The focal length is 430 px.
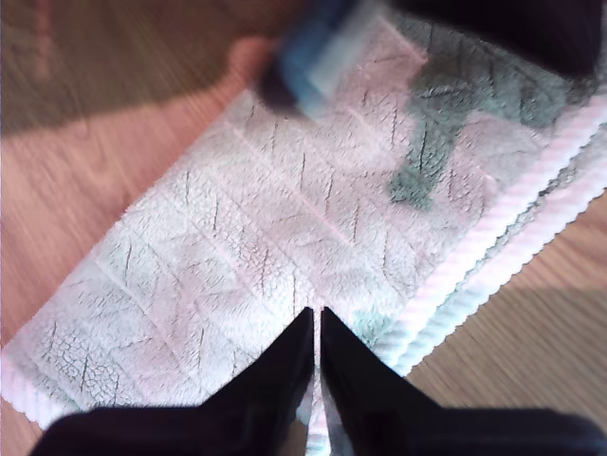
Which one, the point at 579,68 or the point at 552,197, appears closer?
the point at 579,68

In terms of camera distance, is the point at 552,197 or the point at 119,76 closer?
the point at 552,197

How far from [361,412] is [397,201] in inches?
4.72

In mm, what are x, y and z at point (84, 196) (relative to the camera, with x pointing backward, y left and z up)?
(-213, 111, 17)

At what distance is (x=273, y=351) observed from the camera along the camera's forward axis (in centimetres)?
10.0

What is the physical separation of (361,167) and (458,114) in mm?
46

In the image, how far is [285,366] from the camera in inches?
3.66

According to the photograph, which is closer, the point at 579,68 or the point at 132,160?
the point at 579,68

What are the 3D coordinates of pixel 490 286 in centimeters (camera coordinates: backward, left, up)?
(-17.7, -7.4, -2.3)

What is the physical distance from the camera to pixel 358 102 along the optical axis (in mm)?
192

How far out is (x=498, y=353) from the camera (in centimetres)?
17.2

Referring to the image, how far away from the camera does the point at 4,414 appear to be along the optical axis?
198 millimetres

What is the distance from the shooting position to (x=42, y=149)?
22.2 centimetres

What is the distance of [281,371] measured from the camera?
0.090 meters

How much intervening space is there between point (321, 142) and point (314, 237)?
0.042 m

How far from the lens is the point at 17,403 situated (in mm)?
197

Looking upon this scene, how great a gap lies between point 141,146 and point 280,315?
0.110m

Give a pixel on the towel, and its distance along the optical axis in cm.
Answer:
(266, 238), 18.7 cm
